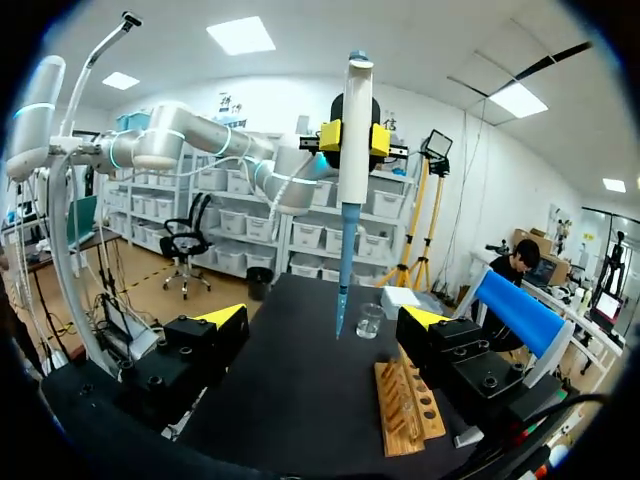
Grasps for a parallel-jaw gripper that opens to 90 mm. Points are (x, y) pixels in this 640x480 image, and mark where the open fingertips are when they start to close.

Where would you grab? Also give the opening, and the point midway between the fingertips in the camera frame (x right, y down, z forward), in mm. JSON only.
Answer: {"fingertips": [[355, 314], [384, 322]], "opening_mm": 83, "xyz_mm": [123, 228, 524]}

